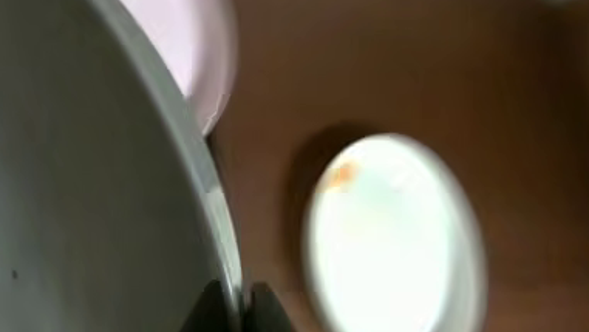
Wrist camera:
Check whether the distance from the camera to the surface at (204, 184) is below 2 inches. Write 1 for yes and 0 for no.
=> 0
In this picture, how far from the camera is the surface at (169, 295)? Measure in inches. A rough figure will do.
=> 4 inches
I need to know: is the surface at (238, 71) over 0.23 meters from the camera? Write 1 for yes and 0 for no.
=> 1
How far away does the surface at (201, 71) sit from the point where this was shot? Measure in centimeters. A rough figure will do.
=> 35 centimeters
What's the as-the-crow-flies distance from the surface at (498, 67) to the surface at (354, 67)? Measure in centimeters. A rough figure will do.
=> 26 centimeters
